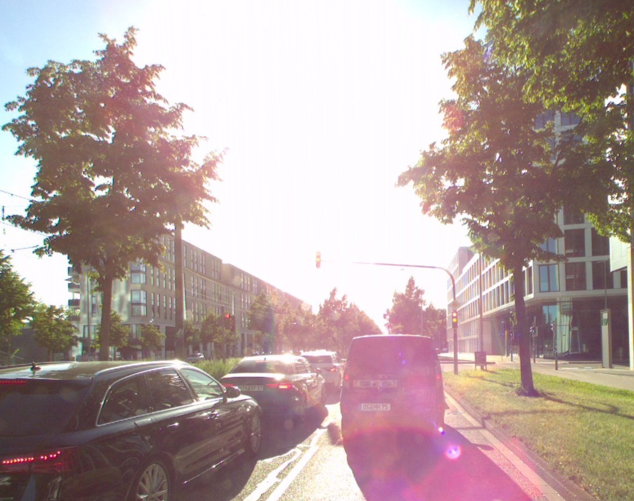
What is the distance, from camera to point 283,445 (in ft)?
23.7

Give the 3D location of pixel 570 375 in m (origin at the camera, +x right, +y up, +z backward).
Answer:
(13.73, -6.46, -22.73)

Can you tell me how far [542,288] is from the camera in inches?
1822

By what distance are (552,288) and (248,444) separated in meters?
47.0

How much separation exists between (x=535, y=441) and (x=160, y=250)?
14.4m

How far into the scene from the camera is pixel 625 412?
8.41 metres

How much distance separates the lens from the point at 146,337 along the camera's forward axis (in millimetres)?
62806

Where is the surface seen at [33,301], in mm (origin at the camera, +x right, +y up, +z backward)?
(-14442, -2904, -27192)

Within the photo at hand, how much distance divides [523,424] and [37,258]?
13.5m

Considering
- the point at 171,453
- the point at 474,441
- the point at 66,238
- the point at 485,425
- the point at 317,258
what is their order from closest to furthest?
the point at 171,453 → the point at 474,441 → the point at 485,425 → the point at 66,238 → the point at 317,258

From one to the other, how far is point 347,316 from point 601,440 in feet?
207

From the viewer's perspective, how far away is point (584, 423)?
7363 mm

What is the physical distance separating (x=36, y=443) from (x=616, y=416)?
29.9 ft

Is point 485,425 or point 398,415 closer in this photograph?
point 398,415

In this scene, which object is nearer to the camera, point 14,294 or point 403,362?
point 403,362

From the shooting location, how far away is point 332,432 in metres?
8.15

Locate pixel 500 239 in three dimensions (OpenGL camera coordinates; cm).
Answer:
(522, 34, -1287)

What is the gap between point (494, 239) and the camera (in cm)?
1291

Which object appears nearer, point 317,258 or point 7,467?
point 7,467

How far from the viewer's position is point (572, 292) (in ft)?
147

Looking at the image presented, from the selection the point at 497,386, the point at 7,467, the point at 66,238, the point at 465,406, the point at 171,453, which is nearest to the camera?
the point at 7,467

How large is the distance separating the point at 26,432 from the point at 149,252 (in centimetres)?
1411

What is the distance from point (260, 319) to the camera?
6981cm
